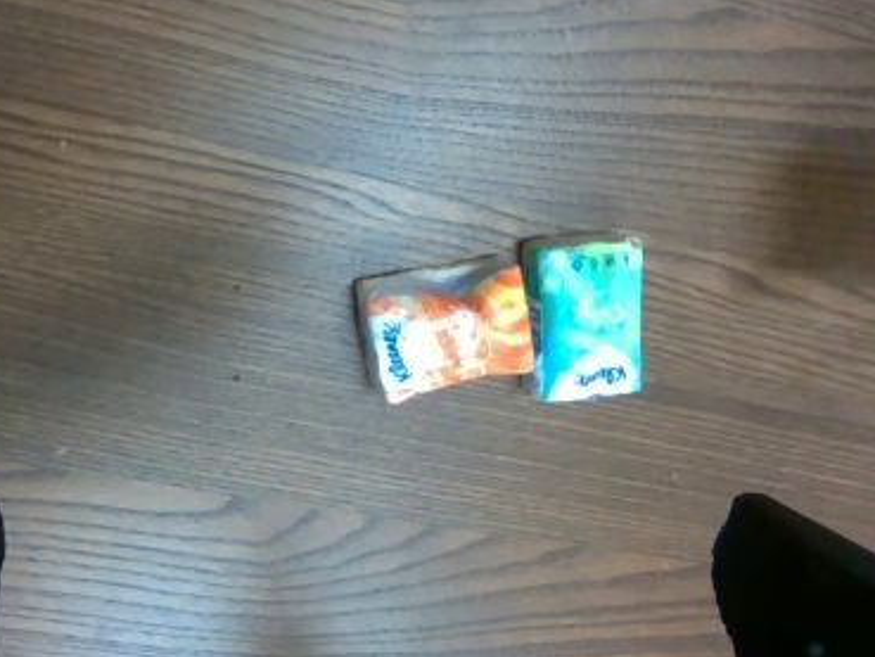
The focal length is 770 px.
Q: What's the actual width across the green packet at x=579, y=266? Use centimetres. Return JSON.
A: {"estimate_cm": 5.1}
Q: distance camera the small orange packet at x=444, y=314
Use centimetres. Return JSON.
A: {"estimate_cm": 34.1}
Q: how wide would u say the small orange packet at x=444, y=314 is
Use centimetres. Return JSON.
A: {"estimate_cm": 7.5}
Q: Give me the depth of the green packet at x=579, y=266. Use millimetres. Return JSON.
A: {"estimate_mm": 349}
